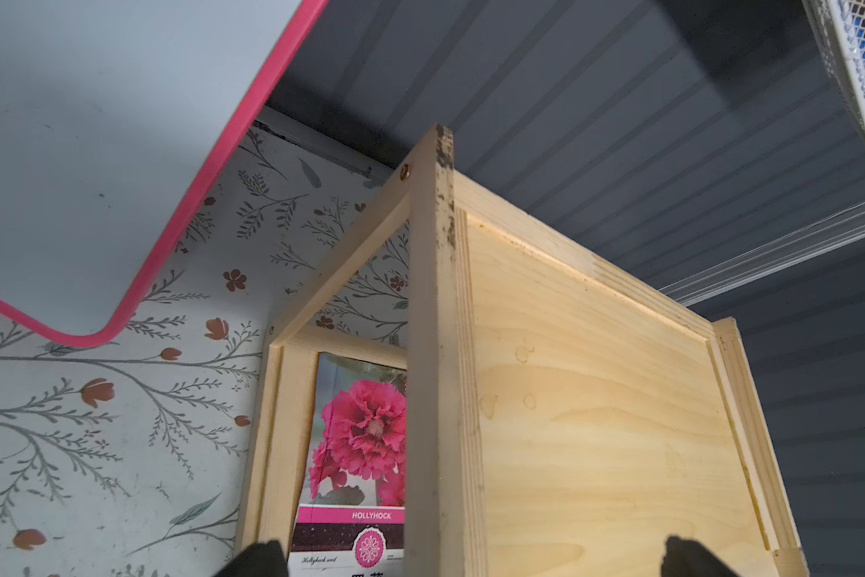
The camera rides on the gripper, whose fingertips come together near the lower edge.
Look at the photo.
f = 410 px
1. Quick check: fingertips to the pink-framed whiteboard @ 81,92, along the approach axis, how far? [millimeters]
115
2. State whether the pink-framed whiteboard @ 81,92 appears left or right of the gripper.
left
